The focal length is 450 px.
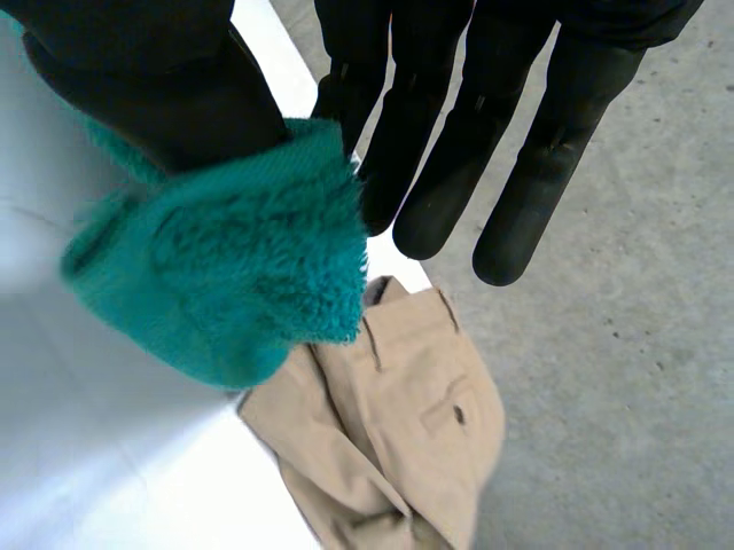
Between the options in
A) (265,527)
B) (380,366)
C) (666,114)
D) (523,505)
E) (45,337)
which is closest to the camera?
(45,337)

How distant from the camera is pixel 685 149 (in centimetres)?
55.8

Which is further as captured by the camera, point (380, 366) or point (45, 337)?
point (380, 366)

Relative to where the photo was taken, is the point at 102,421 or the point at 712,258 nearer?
the point at 102,421

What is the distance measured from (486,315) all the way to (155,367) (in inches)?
21.67

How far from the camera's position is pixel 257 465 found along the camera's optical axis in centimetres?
29.4

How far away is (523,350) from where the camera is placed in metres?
0.711

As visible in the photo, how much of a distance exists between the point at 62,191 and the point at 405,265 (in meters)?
0.471

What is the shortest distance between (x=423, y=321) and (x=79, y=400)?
0.288 metres

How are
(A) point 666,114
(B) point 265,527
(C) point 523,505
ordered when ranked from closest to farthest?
(B) point 265,527, (A) point 666,114, (C) point 523,505

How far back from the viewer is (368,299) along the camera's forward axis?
46.5cm

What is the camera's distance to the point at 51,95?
287 mm

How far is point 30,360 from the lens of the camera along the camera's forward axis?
0.216m

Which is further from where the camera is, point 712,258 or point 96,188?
point 712,258

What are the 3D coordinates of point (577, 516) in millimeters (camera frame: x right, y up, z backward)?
(367, -420, -766)

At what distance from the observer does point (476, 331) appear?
0.729 meters

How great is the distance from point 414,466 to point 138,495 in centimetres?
18.3

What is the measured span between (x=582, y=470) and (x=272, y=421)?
2.139 feet

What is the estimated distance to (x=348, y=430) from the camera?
33.5 cm

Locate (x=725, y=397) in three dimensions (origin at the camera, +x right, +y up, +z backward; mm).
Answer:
(509, -177, -628)

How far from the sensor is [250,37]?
1.858 ft

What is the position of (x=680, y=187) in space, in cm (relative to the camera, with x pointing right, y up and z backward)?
(40.6, 10.7, -57.2)

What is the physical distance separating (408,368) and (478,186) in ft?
1.207
